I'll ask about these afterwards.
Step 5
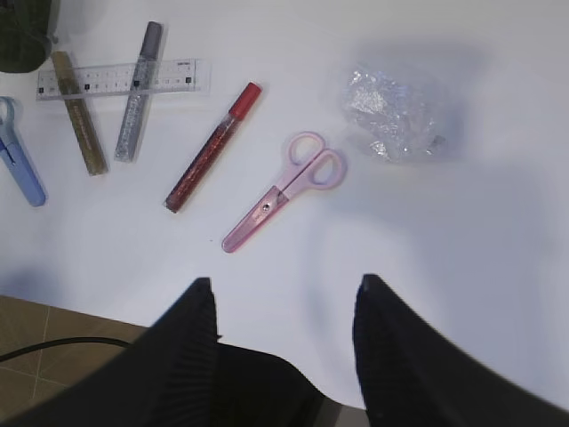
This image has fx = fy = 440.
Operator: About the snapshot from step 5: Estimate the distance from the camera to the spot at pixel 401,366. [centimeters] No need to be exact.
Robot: 8 centimetres.
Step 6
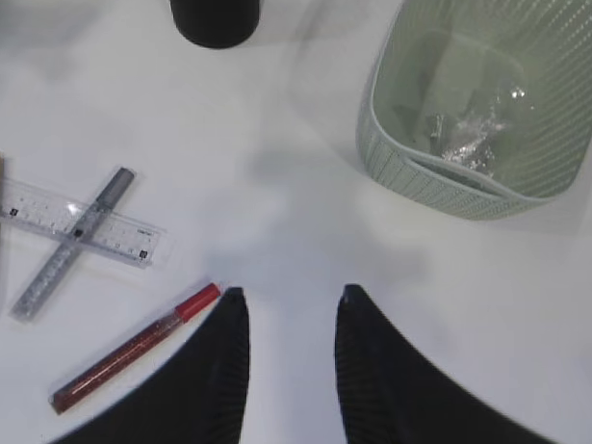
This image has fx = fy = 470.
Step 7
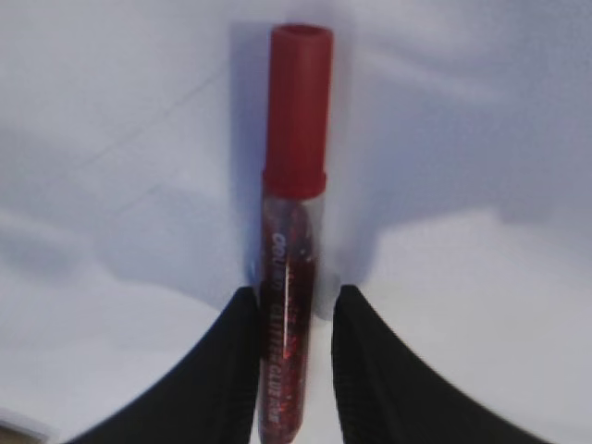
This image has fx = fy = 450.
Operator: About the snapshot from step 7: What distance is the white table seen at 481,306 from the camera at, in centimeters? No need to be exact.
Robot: 13 centimetres.
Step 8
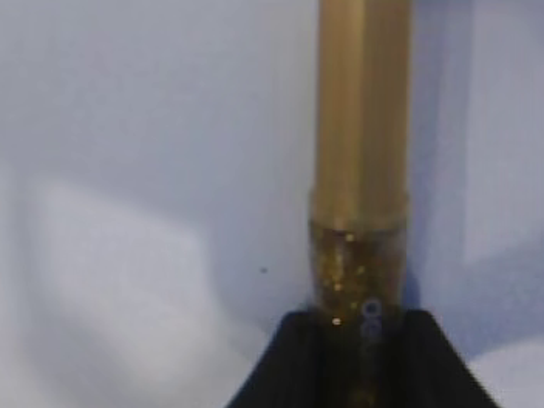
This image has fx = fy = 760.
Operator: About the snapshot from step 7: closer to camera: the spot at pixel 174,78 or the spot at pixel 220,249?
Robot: The spot at pixel 174,78.
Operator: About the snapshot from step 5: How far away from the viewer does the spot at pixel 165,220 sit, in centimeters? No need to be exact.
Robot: 39 centimetres.
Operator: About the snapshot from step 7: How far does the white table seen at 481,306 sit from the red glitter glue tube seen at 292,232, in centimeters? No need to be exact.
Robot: 6 centimetres.
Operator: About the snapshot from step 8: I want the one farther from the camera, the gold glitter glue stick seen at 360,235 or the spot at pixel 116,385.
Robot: The spot at pixel 116,385.
